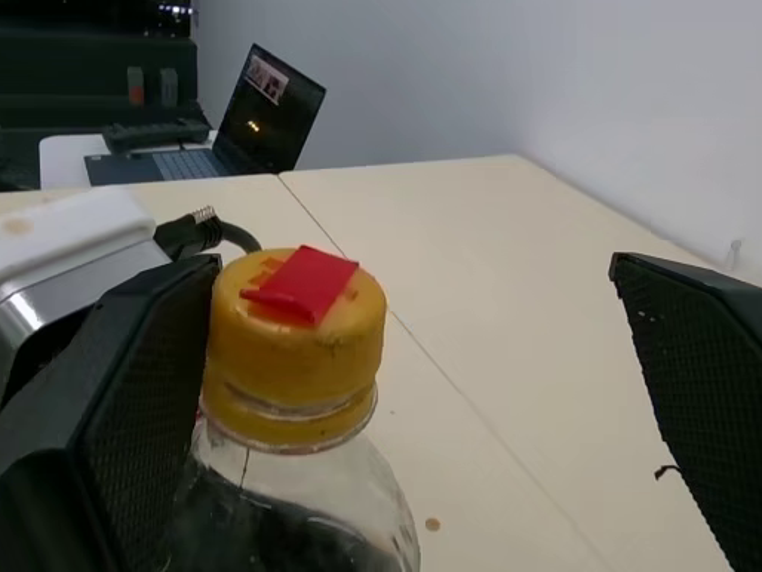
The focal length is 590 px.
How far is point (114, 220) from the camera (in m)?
0.13
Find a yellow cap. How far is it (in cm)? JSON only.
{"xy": [288, 383], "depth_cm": 8.7}
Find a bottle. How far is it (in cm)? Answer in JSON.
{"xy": [285, 491], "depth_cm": 9.6}
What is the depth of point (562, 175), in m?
0.81
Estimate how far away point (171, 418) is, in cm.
7.5
